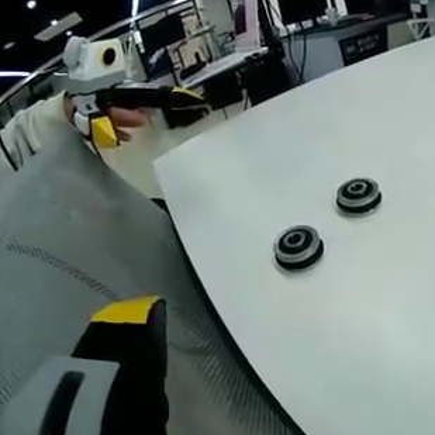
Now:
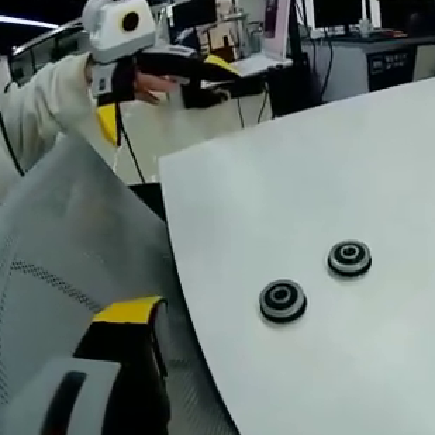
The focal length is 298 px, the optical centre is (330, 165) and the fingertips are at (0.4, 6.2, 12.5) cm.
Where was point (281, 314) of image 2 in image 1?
[297, 259]
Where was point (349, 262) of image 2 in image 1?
[358, 197]
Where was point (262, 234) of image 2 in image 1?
[265, 195]
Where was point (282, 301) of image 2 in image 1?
[297, 245]
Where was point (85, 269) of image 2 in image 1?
[85, 252]
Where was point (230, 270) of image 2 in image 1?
[237, 234]
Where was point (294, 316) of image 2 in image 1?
[311, 259]
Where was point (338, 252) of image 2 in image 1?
[345, 190]
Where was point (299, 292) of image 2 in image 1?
[313, 234]
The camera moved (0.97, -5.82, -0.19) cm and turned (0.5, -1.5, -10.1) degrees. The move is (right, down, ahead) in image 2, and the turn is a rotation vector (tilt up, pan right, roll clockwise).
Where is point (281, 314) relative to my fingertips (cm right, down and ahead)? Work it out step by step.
In image 1: (297, 259)
Lens distortion: too large to triangulate
Depth ≈ 23.4 cm
Right of the camera ≈ -4.3 cm
Down from the camera ≈ 13.0 cm
Offset = (right, down, depth) - fingertips = (-4.3, 13.0, 23.4) - (0.4, 6.2, 12.5) = (-4.7, 6.8, 10.9) cm
Is that point where the fingertips would close? no
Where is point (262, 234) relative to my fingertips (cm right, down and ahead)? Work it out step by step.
In image 1: (265, 195)
Lens distortion: small
Without the rotation = (265, 195) rotated by (-0.5, 1.5, 10.1) degrees = (269, 186)
Shift in y = 186 - 234 = -48 px
Pixels from centre = 186 - 165 = 21 px
Depth = (focal length · move down - pixels from centre · move ahead) / shift = (298 · (-5.82) - 21 · (-0.19)) / (-48) = (-1734.36 - (-3.99)) / (-48) = -1730.37 / (-48) = 36.0 cm
Right of the camera ≈ -8.6 cm
Down from the camera ≈ 8.7 cm
Offset = (right, down, depth) - fingertips = (-8.6, 8.7, 36.0) - (0.4, 6.2, 12.5) = (-9.0, 2.5, 23.5) cm
Is that point where the fingertips would close? no
